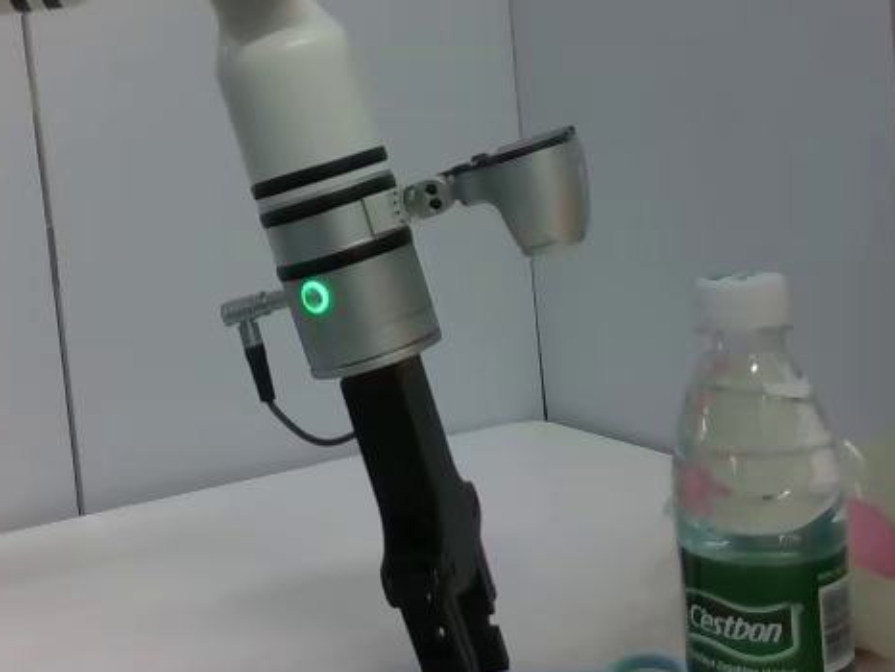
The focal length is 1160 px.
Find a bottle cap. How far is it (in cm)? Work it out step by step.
Position in the image: (734, 302)
Endpoints: (740, 274), (744, 332)
Size in the image = sqrt((744 - 740)^2 + (332 - 274)^2) = 58 px
Actual size ≈ 2.0 cm
Depth = focal length * actual size / size in the image = 1160 * 2.0 / 58 = 40.0 cm
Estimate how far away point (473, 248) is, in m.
0.980
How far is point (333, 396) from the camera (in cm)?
93.1
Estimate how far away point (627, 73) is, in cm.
85.6
